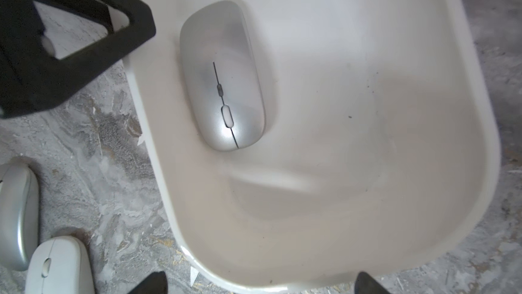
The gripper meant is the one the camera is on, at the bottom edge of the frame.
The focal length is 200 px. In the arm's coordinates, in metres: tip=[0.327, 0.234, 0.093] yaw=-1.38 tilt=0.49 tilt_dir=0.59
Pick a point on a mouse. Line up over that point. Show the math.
Mouse: at (222, 76)
Where the gripper would land: (281, 228)
Offset right in the image ≈ -0.040 m
Offset up in the image ≈ 0.111 m
Image right, in the arm's axes = (cos(yaw), sin(yaw)) = (cos(-1.38), sin(-1.38)) = (0.190, -0.982)
Image up, in the arm's axes = (-sin(yaw), cos(yaw)) = (0.982, 0.190)
Move = offset right × image right + offset up × image up = -0.040 × (0.190, -0.982) + 0.111 × (0.982, 0.190) = (0.101, 0.060) m
Target = tip + move = (0.327, 0.234) + (0.101, 0.060) = (0.428, 0.294) m
Length of the move = √(0.101² + 0.060²) = 0.117 m
Lined up already (within 0.02 m)? 0.117 ≥ 0.02, so no
